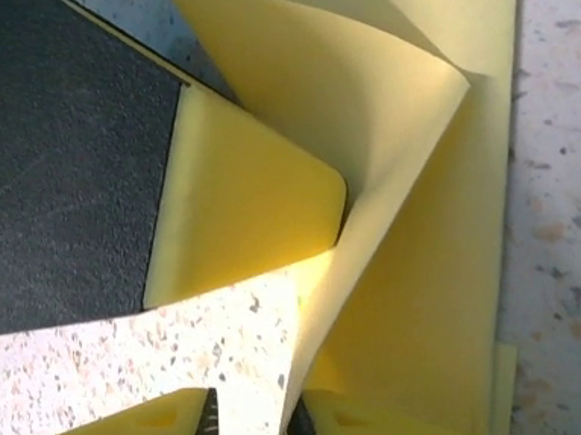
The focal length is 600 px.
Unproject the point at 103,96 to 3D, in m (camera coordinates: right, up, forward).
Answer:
(-0.027, 0.018, 0.085)

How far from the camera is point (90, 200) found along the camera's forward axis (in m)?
0.09

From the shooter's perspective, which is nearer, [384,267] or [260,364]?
[384,267]

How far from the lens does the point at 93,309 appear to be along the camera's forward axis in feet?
0.30

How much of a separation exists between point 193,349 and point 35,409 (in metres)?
0.10

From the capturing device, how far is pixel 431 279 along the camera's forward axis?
0.338 ft

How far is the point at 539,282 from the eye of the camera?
0.305ft

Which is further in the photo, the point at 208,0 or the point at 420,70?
the point at 208,0

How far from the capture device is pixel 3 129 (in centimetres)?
8.5

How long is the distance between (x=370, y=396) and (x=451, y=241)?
3.3cm

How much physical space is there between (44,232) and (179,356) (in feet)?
0.24

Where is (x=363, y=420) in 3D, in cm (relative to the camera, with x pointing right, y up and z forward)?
(0.9, -2.6, 7.9)

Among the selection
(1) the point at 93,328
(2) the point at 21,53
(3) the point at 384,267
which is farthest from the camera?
(1) the point at 93,328

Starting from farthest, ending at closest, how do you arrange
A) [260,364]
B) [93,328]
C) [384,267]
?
[93,328] → [260,364] → [384,267]

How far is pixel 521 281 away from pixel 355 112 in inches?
1.63

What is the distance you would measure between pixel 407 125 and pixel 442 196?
14mm

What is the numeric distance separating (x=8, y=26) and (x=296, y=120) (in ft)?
0.19

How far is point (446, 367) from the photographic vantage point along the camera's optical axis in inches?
4.01

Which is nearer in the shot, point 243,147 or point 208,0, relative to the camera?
point 243,147

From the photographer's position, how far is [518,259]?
9.5cm

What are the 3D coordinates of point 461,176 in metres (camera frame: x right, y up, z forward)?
(0.028, 0.007, 0.099)

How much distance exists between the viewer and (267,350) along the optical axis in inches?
5.18

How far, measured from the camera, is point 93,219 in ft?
0.29
